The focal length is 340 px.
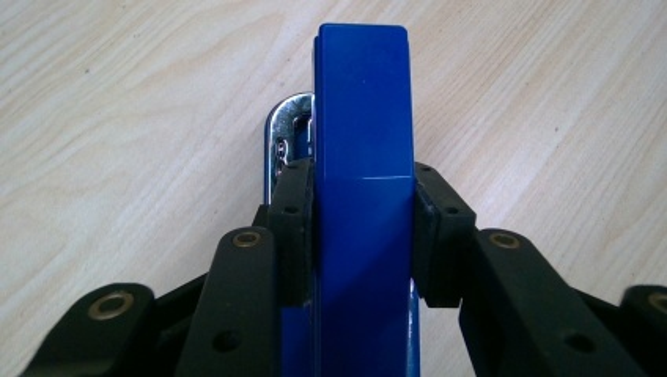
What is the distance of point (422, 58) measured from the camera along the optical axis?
0.15 m

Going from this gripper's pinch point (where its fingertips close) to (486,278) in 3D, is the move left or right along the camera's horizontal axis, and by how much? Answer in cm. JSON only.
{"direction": "right", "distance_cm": 1.9}

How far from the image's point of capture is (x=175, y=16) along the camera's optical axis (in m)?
0.15

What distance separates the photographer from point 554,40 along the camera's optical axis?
0.16 meters

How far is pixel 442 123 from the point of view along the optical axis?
0.486ft

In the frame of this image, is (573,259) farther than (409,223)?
Yes

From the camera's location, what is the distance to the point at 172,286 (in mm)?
128

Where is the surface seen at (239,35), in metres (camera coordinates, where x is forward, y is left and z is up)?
(0.151, 0.042, 0.069)

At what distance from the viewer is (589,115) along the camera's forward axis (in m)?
0.15

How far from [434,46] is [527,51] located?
0.04m

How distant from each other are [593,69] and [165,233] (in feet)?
0.67

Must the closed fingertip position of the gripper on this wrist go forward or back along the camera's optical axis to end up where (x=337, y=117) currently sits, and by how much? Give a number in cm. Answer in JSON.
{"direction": "back", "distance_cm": 2.6}

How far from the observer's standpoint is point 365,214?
8.4 cm

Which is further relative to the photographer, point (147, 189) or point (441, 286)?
point (147, 189)

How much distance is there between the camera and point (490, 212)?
0.462 feet

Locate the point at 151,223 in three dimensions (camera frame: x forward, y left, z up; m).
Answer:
(0.132, 0.071, -0.014)

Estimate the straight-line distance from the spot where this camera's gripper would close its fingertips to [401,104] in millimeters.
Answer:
35

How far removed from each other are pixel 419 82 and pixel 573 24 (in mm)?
86

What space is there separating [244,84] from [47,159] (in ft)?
0.27

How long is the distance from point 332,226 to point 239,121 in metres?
0.08

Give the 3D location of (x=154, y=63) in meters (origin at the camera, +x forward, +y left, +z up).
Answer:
(0.146, 0.077, 0.054)

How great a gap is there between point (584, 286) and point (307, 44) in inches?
6.10

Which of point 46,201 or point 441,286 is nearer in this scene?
point 441,286

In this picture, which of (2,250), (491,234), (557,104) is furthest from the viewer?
(557,104)

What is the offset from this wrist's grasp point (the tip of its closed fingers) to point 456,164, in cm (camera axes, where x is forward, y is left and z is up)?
(3.3, -4.2, 1.2)

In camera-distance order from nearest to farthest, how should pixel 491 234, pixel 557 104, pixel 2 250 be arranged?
1. pixel 491 234
2. pixel 2 250
3. pixel 557 104

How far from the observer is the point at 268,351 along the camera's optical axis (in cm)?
4.6
